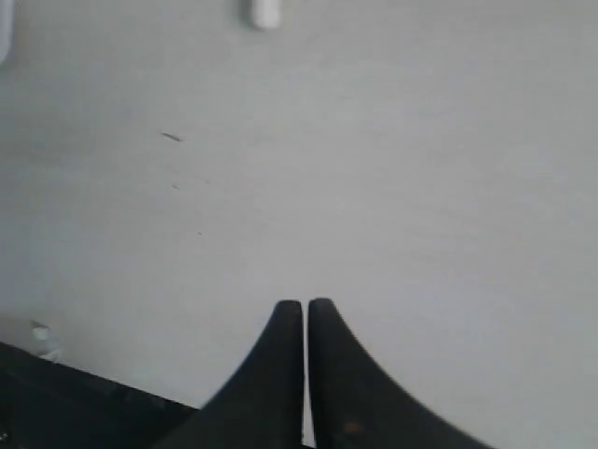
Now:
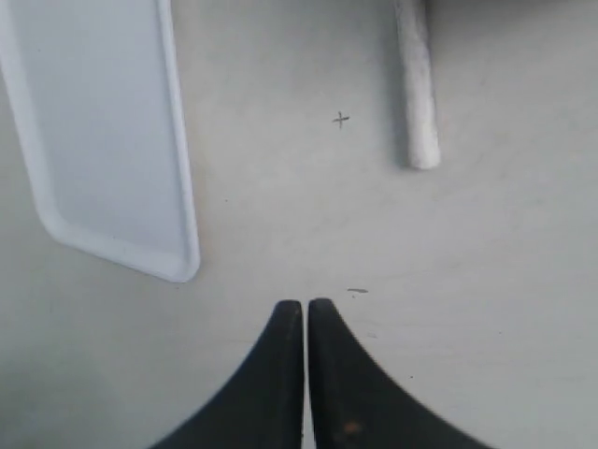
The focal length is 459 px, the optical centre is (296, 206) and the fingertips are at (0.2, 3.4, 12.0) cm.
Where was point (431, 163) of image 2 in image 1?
[269, 22]
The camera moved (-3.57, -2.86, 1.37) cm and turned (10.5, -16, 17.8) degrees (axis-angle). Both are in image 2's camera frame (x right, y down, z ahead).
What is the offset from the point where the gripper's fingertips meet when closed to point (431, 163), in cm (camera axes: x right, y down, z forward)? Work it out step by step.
Same point in image 1: (269, 22)
Lens distortion: small
With the camera's turn undone = (269, 22) rotated by (-10.5, 16, -17.8) degrees = (355, 109)
Shift in x = 355 - 431 = -76 px
Pixels from centre = 355 - 296 = 59 px
Depth = (focal length * move right - pixels from centre * move ahead) / shift = (459 * (-3.57) - 59 * 1.37) / (-76) = (-1638.63 - 80.83) / (-76) = -1719.46 / (-76) = 22.6 cm
Right of the camera = (x - centre x) * depth / focal length = (431 - 296) * 22.6 / 459 = 6.6 cm
Down from the camera = (y - centre y) * depth / focal length = (163 - 206) * 22.6 / 459 = -2.1 cm
Offset = (right, down, depth) - fingertips = (6.6, -2.1, 22.6) - (0.2, 3.4, 12.0) = (6.4, -5.5, 10.6) cm
Is that point where the fingertips would close? no
